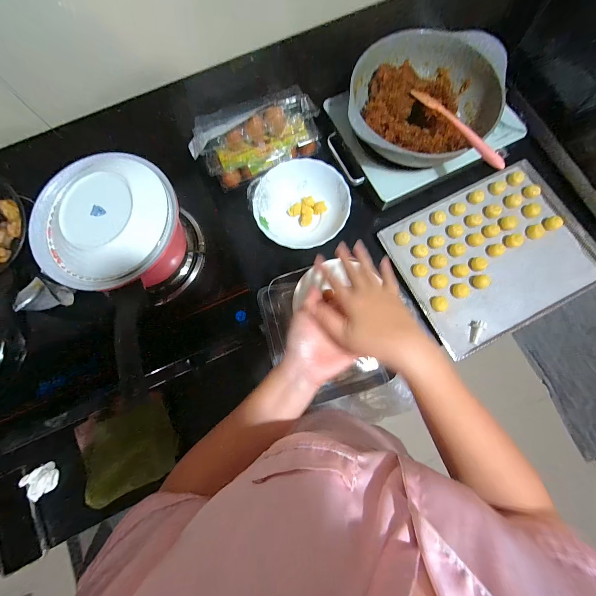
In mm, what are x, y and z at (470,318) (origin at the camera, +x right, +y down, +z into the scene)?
(355, 42, 567)

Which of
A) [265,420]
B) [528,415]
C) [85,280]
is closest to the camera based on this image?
[265,420]

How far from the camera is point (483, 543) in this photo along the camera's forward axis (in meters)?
0.20

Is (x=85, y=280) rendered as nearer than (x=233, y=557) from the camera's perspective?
No

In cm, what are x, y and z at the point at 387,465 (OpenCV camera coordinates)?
(8.5, 15.8, 26.1)

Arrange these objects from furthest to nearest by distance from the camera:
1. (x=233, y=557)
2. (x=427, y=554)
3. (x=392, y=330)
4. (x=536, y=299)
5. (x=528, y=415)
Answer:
1. (x=528, y=415)
2. (x=536, y=299)
3. (x=392, y=330)
4. (x=427, y=554)
5. (x=233, y=557)

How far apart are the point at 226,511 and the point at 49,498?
22.37 inches

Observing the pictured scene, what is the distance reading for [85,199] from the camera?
375 millimetres

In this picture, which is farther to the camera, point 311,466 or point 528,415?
point 528,415

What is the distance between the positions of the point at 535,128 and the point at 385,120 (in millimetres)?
391

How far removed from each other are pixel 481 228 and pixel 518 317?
0.664 feet

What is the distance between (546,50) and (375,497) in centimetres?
87.0

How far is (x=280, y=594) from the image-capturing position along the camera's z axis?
5.98 inches

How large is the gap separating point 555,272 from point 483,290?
0.17 m

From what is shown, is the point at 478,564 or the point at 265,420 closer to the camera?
the point at 478,564

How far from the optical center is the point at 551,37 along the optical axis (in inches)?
21.59

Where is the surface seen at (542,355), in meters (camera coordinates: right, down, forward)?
(1.175, 0.278, 1.326)

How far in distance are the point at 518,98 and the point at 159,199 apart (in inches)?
32.12

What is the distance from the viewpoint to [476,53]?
1.780ft

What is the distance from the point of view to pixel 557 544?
0.24m

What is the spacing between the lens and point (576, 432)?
1.22 m

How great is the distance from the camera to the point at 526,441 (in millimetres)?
1449

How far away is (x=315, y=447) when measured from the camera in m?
0.24
